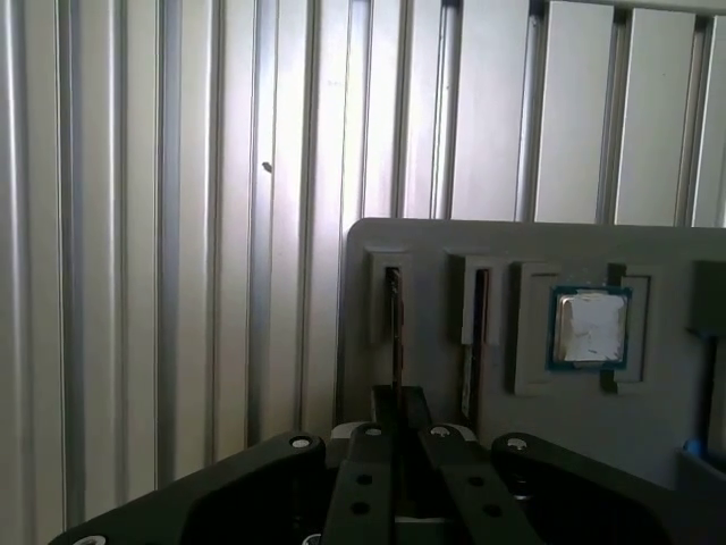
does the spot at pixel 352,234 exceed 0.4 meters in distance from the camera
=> Nope.
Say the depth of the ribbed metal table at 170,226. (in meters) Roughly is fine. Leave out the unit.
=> 0.19
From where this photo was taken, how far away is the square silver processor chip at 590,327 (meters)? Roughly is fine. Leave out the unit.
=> 0.19
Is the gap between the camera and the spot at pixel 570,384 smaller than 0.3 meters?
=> Yep.
